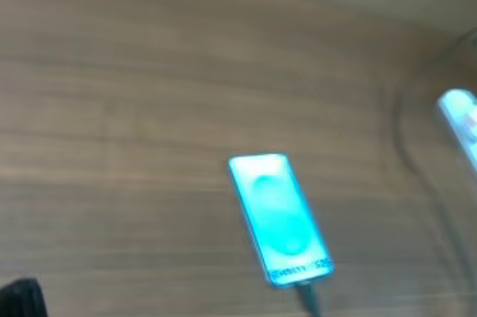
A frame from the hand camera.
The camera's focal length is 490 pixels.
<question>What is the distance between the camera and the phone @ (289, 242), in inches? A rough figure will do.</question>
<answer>It's about 19 inches away.</answer>
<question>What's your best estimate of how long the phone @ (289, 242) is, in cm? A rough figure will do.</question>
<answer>It's 14 centimetres long.</answer>
